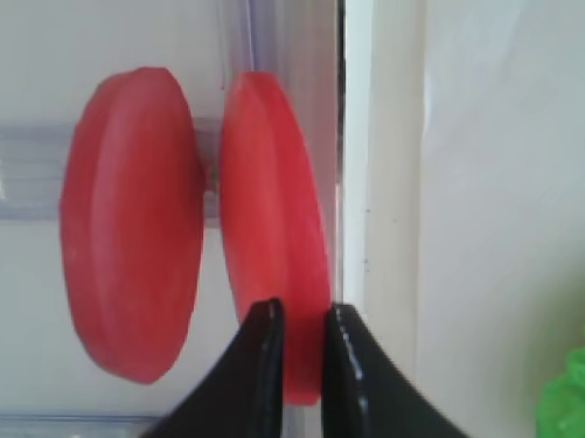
Comparing how far point (362, 82) and point (349, 359) are from the camera, the farther is point (362, 82).
Checking the tomato slice at (270, 199) against point (2, 106), the farther from the camera turns out to be point (2, 106).
A straight line from point (349, 359) to the tomato slice at (270, 199) would be 4 centimetres long.
The z-distance from the camera to point (196, 193) is 18 centimetres.
The camera depth at point (194, 153) is 18 centimetres.
